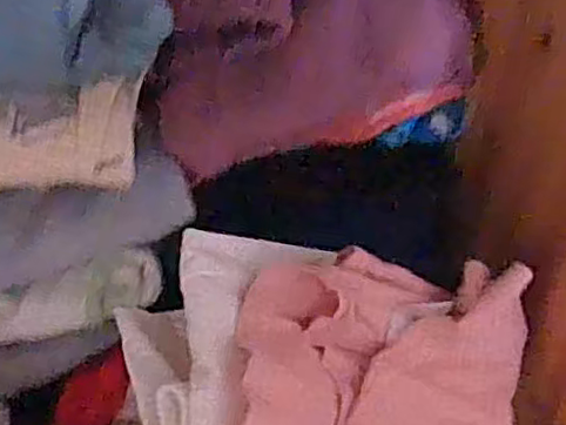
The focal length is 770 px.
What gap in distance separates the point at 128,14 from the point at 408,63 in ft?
0.61

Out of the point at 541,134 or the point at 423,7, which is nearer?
the point at 541,134

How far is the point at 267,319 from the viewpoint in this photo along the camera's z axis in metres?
0.37

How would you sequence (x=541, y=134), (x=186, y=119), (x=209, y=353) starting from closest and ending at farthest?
(x=209, y=353) < (x=541, y=134) < (x=186, y=119)

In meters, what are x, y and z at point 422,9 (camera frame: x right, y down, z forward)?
(0.087, -0.128, 0.482)

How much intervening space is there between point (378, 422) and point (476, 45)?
0.800 feet

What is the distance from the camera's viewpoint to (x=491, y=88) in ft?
1.55

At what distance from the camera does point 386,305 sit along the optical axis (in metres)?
0.40

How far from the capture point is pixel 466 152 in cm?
51.1

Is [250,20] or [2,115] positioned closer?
[2,115]

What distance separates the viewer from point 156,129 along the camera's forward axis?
474 mm

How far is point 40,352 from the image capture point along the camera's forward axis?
0.51 m

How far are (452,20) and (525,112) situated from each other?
85 mm

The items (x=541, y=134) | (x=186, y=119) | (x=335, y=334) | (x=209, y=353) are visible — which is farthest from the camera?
(x=186, y=119)

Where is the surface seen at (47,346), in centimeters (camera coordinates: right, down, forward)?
(-15.8, 9.0, 51.2)

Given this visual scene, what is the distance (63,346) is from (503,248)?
29.1cm

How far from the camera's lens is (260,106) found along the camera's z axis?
48.6 cm

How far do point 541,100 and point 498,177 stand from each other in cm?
6.9

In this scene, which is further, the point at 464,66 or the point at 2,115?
the point at 464,66

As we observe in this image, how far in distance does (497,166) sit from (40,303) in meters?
0.30

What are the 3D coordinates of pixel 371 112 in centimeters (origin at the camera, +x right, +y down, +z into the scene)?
(5.7, -6.6, 50.0)

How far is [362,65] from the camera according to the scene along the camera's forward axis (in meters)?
0.49

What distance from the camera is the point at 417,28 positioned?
48.4 cm
